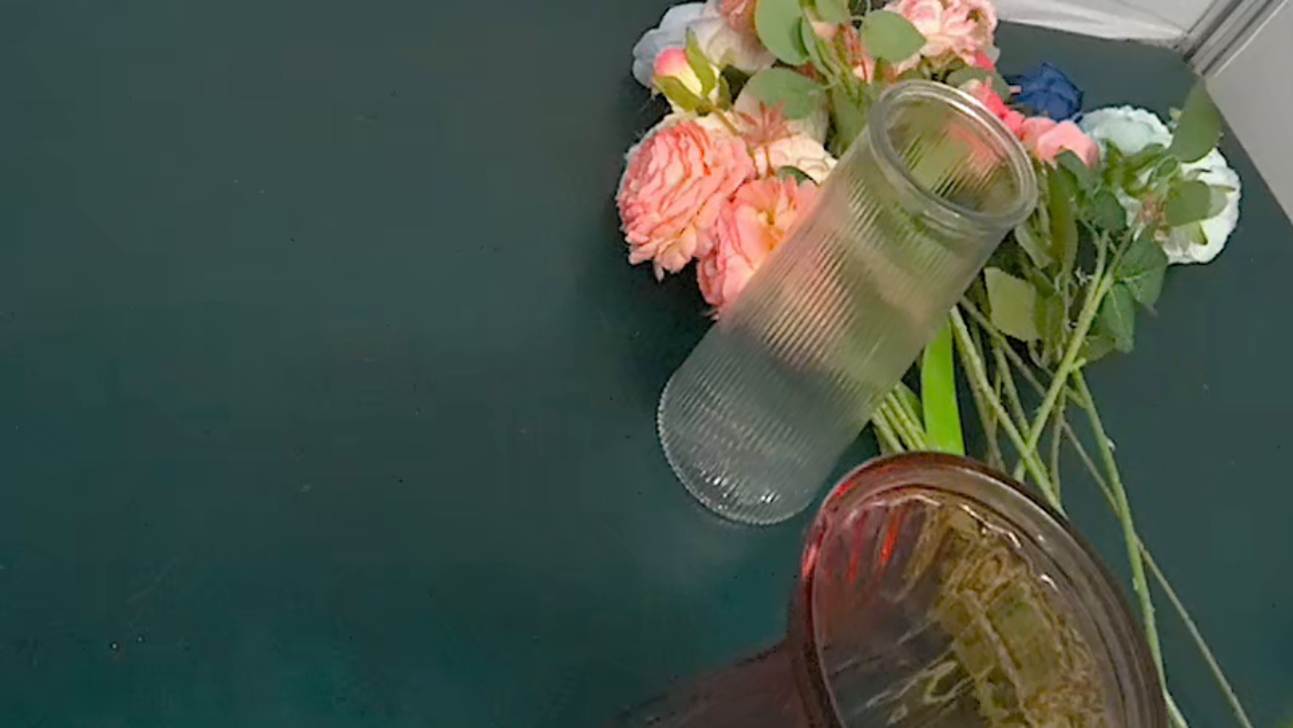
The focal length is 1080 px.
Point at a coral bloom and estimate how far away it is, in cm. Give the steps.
Location: (686, 161)
Opposite edges: (629, 252), (717, 125)
Apparent size = sqrt((717 - 629)**2 + (252 - 125)**2) = 155 px
Real size ~ 7.2 cm
Depth = focal length * real size / apparent size = 1080 * 7.2 / 155 = 50.2 cm
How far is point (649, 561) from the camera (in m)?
0.469
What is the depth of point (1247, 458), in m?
0.646
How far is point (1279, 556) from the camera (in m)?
0.608
